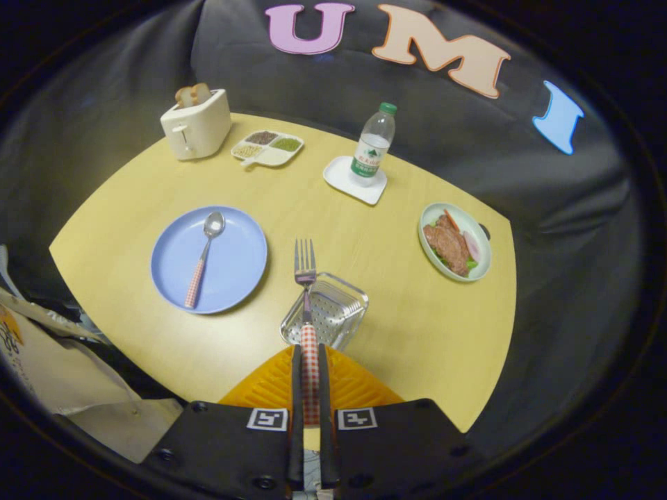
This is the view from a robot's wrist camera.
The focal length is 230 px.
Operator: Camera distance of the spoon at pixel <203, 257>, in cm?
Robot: 33.8 cm
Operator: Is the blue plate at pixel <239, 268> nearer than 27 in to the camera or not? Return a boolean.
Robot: true
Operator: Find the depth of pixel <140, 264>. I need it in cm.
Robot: 31.8 cm
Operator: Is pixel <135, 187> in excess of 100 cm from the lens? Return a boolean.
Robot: false
